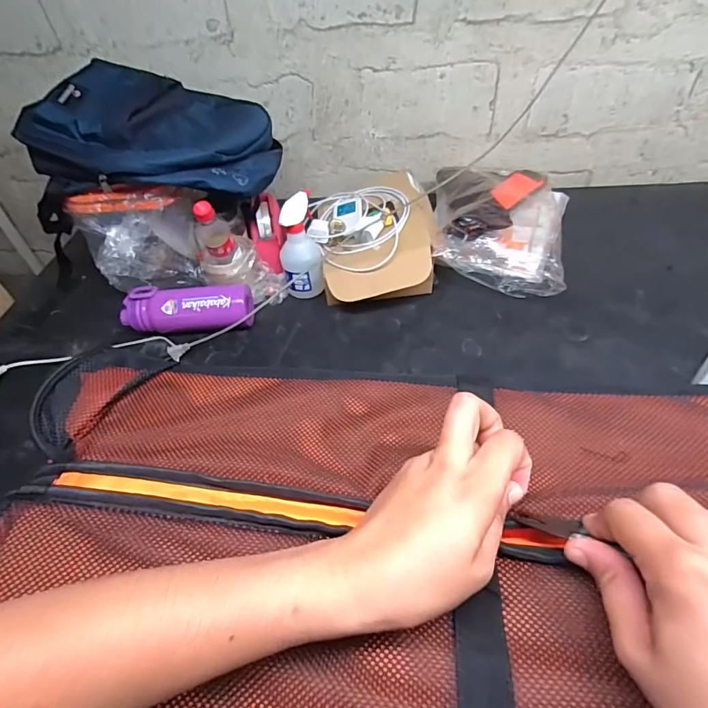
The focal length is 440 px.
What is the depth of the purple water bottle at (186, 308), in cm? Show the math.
Edge pixels: (120, 311), (253, 308)
Actual size ~ 24.4 cm
Size in the image = sqrt((253 - 120)**2 + (311 - 308)**2) = 133 px
Depth = focal length * actual size / size in the image = 440 * 24.4 / 133 = 80.7 cm
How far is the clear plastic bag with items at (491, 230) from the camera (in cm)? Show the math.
Edge pixels: (434, 210), (565, 210)
Actual size ~ 26.9 cm
Size in the image = 565 - 434 = 131 px
Depth = focal length * actual size / size in the image = 440 * 26.9 / 131 = 90.4 cm
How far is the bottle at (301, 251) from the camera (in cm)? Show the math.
Edge pixels: (287, 199), (312, 298)
Actual size ~ 19.1 cm
Size in the image = sqrt((312 - 287)**2 + (298 - 199)**2) = 102 px
Depth = focal length * actual size / size in the image = 440 * 19.1 / 102 = 82.4 cm
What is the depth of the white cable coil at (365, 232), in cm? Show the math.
Edge pixels: (306, 228), (403, 228)
Actual size ~ 19.3 cm
Size in the image = 403 - 306 = 97 px
Depth = focal length * actual size / size in the image = 440 * 19.3 / 97 = 87.5 cm
